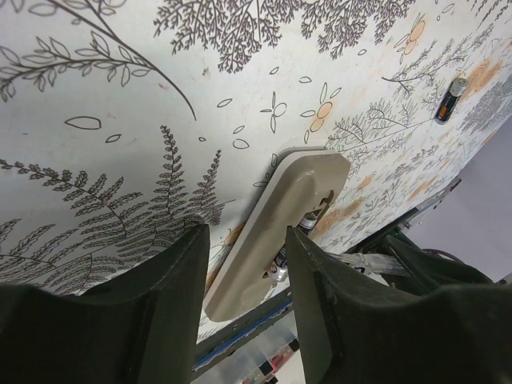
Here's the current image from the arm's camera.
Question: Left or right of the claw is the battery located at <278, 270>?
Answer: Right, I think.

